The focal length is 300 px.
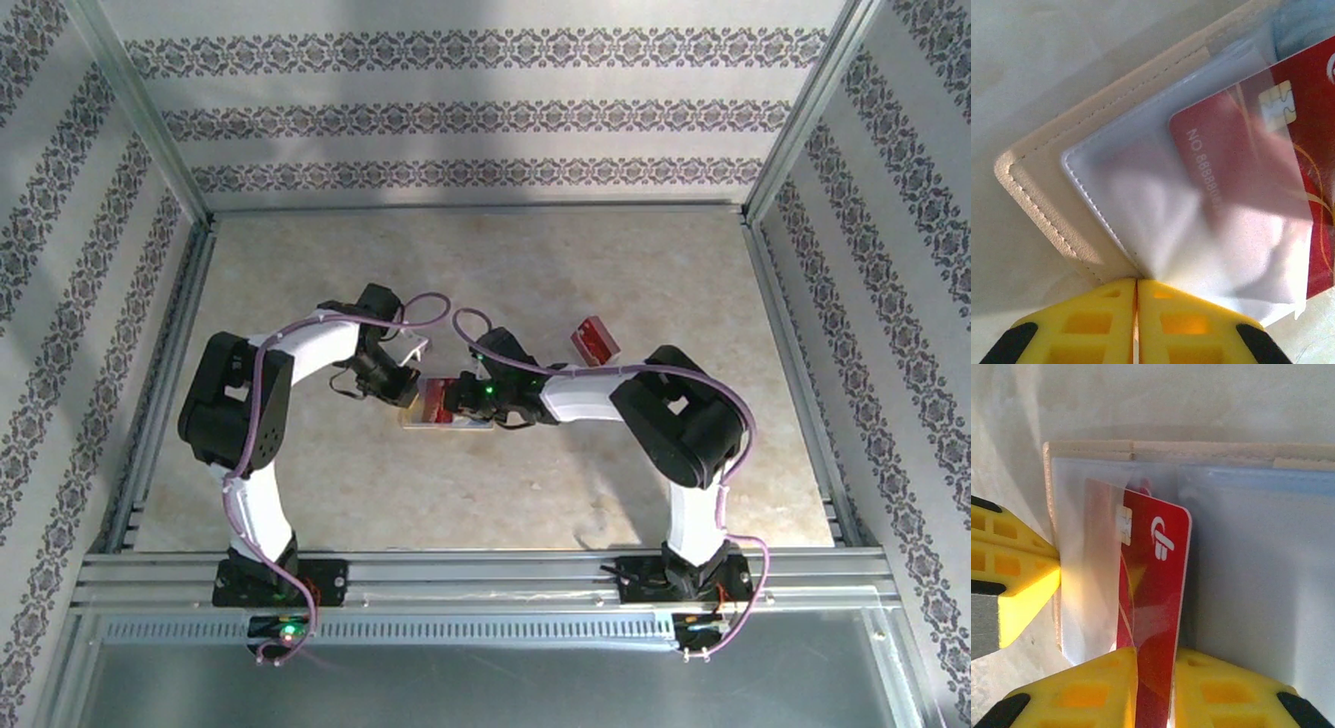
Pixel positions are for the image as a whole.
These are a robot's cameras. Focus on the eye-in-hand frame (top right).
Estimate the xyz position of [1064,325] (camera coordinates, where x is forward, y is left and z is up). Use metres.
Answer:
(0.065, 0.020, -0.032)

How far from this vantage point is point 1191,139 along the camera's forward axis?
0.248 ft

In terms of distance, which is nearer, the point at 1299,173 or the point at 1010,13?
the point at 1010,13

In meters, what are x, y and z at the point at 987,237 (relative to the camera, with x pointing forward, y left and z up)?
(0.074, 0.043, -0.014)

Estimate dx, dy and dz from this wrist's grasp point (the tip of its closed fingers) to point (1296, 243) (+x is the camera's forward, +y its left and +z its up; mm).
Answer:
(2, -50, 16)

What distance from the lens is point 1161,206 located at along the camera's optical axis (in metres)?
0.08

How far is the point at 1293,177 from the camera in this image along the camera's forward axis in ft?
0.28

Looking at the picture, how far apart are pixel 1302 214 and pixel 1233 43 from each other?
53 millimetres

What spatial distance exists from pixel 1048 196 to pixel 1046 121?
1.9cm

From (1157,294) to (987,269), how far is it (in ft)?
0.15

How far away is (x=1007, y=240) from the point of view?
0.08 m

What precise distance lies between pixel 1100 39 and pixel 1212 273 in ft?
0.24

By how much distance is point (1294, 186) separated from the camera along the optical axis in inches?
3.43

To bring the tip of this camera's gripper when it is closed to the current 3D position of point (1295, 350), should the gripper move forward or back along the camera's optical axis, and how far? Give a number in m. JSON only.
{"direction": "forward", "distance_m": 0.044}

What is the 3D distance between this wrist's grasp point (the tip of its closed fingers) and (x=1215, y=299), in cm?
2.6

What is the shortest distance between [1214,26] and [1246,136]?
0.03 meters

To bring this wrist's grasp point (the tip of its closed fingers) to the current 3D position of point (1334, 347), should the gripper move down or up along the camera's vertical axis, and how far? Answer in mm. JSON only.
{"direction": "down", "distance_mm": 44}

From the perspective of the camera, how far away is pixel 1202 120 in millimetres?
75

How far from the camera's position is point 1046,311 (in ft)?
0.22

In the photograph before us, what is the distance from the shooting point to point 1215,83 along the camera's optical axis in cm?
7.5

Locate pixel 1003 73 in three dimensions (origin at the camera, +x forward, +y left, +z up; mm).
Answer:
(66, 34, 25)

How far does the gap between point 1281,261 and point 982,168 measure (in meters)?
0.09

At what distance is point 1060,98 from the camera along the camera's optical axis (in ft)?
0.23

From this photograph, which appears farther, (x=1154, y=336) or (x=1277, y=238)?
(x=1277, y=238)
